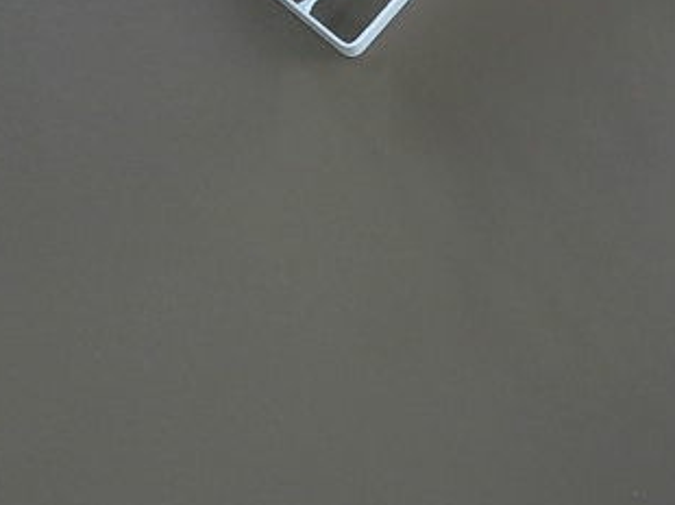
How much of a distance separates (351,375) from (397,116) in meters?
0.10

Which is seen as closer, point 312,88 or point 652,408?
point 652,408

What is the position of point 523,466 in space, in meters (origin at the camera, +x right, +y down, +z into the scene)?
(0.070, 0.081, 0.385)

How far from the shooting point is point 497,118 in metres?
0.40

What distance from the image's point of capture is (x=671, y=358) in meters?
0.38

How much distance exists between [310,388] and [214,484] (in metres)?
0.05

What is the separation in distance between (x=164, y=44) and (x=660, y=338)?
0.752 feet

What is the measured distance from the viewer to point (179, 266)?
40.7 centimetres

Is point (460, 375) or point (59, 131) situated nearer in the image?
point (460, 375)

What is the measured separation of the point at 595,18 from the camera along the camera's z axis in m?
0.40

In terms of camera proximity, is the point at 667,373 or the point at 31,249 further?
the point at 31,249

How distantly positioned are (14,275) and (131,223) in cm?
4.9

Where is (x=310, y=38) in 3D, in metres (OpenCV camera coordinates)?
(-0.011, -0.087, 0.409)

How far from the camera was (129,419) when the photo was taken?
404 millimetres

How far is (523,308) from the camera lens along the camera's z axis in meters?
0.39

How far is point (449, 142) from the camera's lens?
39.9 centimetres

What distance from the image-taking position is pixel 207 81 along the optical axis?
412mm

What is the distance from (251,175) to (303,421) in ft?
0.32

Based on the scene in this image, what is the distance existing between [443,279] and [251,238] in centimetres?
7.7

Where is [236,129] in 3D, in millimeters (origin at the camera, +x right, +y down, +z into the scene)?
(-40, -49, 409)

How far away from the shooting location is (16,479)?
0.41 m
